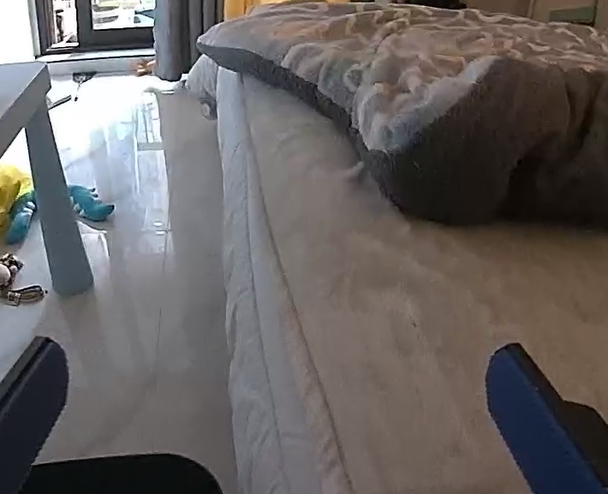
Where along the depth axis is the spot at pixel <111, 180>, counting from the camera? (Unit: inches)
53 in
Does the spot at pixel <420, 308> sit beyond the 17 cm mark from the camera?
Yep
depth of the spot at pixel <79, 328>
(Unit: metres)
0.92 m
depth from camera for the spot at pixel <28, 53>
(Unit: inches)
78 in
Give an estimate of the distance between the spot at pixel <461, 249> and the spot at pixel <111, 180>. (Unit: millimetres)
1144 mm
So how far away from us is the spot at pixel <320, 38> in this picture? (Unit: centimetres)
79 cm
